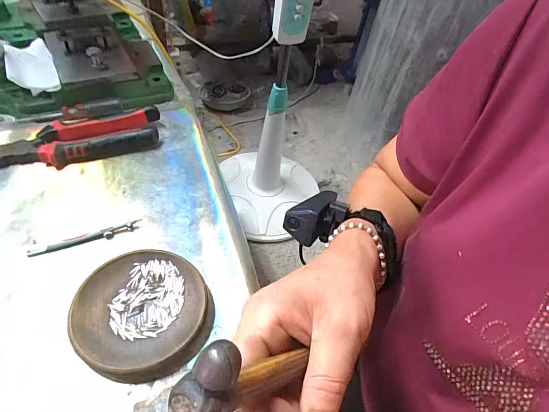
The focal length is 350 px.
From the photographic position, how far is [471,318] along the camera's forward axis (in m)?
0.225

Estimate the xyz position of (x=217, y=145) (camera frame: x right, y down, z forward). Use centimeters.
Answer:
(-20.8, -22.2, 129.4)

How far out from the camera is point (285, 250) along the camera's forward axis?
1.029m

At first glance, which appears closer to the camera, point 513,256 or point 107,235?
point 513,256

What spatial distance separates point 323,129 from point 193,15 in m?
0.987

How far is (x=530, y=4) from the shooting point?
0.200 m

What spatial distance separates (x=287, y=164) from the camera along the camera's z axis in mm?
1198

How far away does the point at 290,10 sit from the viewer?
2.246ft

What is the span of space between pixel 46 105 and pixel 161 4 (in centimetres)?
70.9

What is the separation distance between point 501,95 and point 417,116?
0.090 metres

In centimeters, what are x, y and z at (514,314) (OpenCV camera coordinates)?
(14.5, 6.5, 21.0)

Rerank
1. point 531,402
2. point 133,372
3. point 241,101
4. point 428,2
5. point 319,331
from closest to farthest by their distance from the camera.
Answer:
point 319,331, point 531,402, point 133,372, point 428,2, point 241,101

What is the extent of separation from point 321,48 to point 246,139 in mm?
599

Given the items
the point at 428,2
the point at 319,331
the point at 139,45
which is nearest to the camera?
the point at 319,331

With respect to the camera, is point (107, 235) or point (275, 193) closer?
point (107, 235)

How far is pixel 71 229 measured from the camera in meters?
0.365

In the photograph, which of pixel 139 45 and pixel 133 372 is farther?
pixel 139 45

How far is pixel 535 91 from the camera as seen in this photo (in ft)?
0.650

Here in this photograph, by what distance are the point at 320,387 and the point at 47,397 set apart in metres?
0.225

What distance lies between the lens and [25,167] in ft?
1.373

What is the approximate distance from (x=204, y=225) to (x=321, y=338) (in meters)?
0.236

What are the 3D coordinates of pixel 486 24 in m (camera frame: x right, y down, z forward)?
(0.144, -0.123, 0.236)

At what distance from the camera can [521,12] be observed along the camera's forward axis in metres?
0.204
